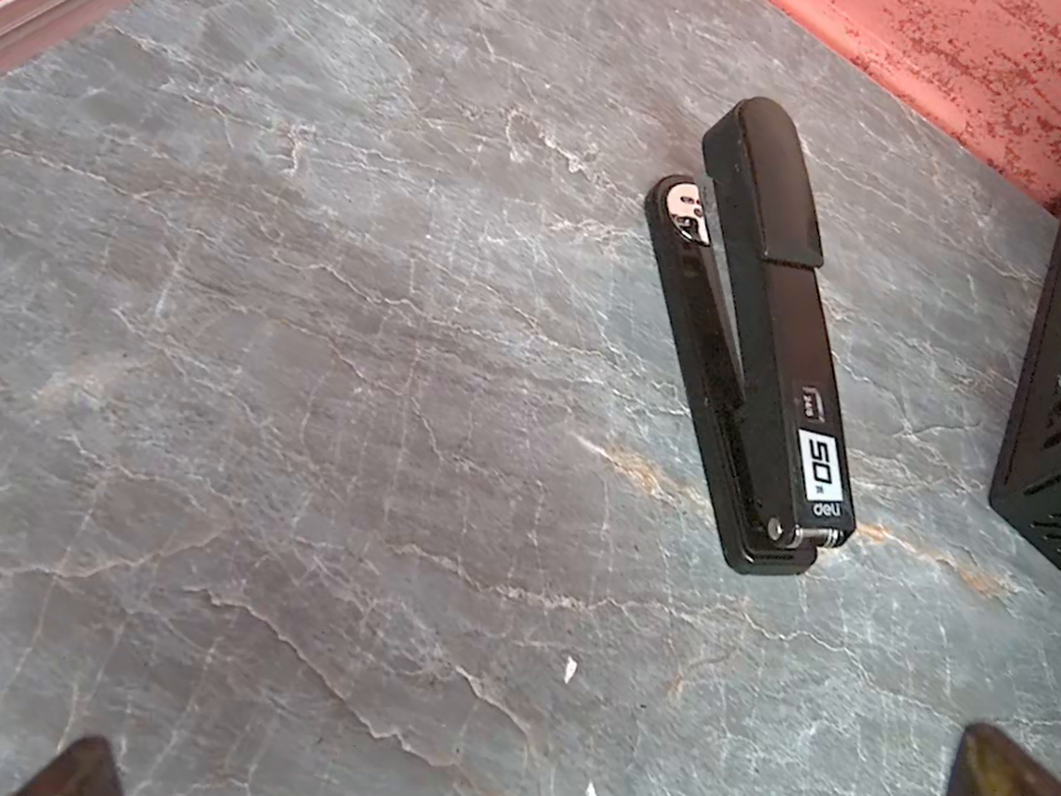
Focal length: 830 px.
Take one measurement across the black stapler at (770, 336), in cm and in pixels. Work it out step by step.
True span ≈ 5.4 cm
Edge pixels: (677, 357), (825, 325)
Apparent span = √((825 − 677)² + (357 − 325)²) = 151 px
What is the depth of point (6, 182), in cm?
23.8
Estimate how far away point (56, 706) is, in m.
0.181
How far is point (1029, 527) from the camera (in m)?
0.320
